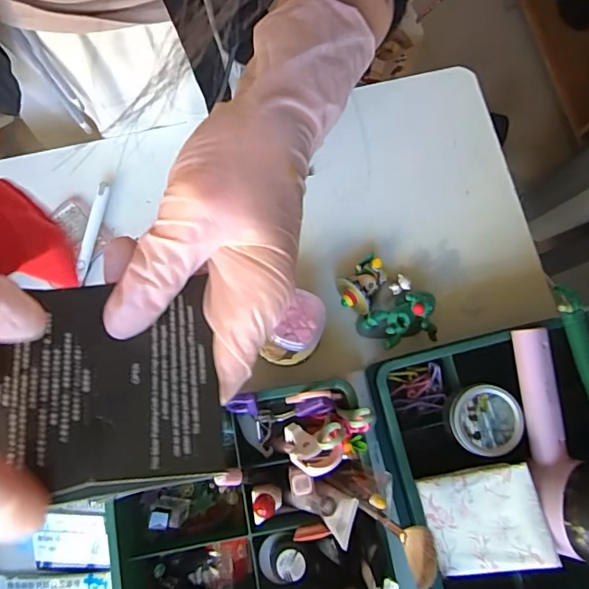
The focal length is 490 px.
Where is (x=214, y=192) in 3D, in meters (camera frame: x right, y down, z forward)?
(-0.029, -0.036, 0.174)

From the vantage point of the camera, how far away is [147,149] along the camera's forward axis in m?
0.582

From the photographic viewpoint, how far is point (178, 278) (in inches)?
7.26

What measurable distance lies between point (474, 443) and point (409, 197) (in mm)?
284

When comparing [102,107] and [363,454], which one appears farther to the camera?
[102,107]

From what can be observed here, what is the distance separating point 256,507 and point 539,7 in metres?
1.533

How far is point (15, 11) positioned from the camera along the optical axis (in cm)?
34.7

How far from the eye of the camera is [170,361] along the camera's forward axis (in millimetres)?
187

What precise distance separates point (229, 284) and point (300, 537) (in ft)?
1.140

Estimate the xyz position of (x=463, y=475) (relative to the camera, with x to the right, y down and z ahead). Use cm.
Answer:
(14.4, 15.3, 43.1)

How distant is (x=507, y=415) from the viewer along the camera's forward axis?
442 millimetres

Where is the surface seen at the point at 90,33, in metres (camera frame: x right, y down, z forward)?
(-0.162, -0.207, 0.380)

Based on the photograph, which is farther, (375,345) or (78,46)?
(375,345)

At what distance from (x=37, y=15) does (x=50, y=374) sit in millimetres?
309

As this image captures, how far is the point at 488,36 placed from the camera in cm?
138.1

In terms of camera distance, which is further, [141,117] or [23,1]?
[141,117]

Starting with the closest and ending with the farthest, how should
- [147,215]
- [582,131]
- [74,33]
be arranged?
1. [74,33]
2. [147,215]
3. [582,131]

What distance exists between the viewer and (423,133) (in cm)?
59.3

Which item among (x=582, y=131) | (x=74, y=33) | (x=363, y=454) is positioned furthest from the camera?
(x=582, y=131)

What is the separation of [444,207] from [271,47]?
40.9 centimetres

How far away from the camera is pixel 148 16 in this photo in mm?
366

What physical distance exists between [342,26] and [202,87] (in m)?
0.296

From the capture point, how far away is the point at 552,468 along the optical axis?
16.65 inches
